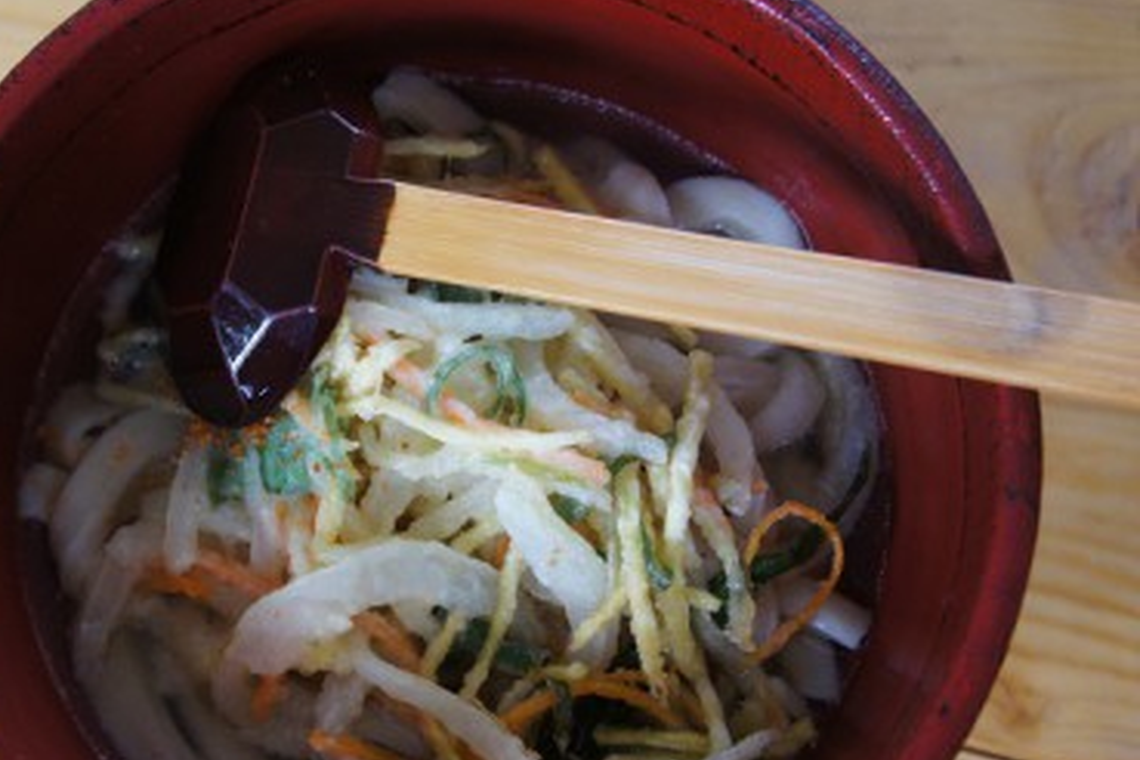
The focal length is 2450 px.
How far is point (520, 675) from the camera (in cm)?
44.6
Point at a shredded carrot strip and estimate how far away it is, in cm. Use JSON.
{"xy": [820, 588], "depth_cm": 45.1}
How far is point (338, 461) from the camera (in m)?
0.444
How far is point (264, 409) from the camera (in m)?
0.447
